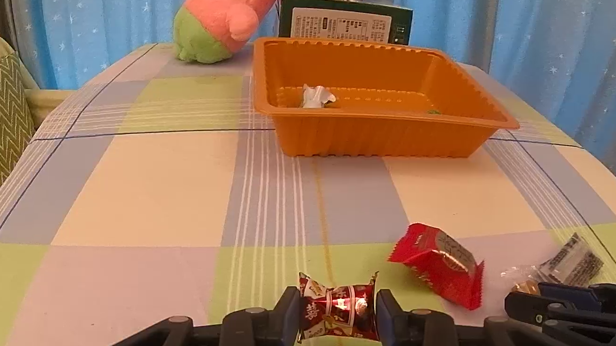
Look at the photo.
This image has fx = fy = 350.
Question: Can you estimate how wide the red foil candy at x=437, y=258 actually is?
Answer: 3.4 cm

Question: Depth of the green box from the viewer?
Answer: 45.4 cm

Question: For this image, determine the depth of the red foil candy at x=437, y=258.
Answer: 21.1 cm

